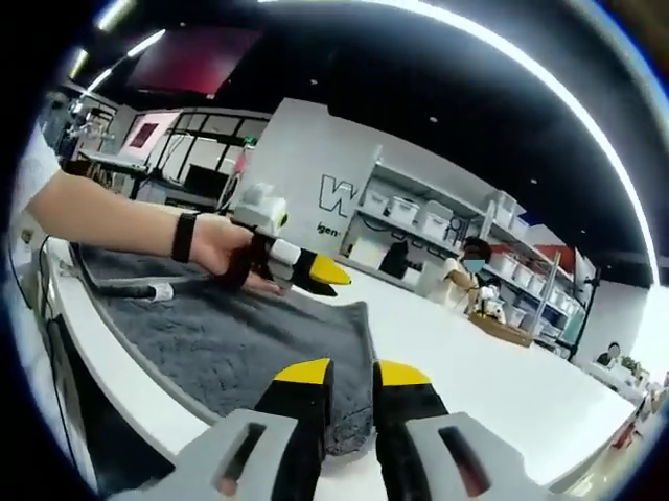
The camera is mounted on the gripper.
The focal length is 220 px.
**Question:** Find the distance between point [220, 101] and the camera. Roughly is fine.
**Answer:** 284 cm

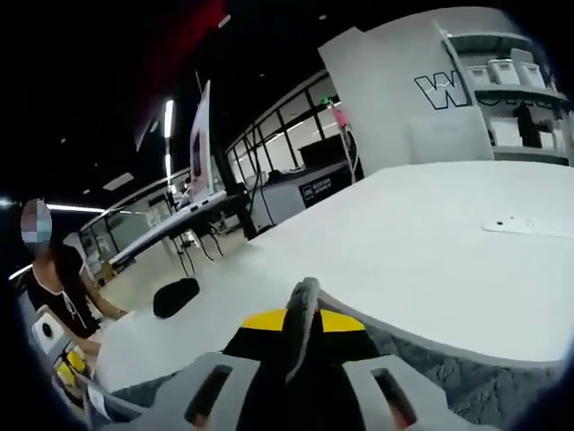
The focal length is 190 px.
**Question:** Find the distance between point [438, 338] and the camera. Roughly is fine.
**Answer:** 9 cm

